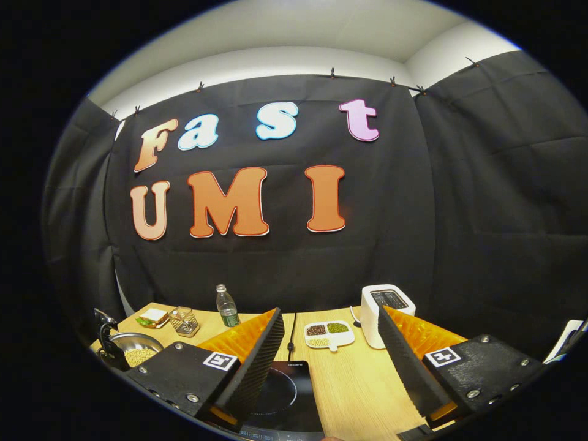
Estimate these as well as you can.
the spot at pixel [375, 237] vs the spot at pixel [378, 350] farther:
the spot at pixel [375, 237]
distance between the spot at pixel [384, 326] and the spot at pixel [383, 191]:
783 mm
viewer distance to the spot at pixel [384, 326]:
112 mm
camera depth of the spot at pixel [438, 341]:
65 mm
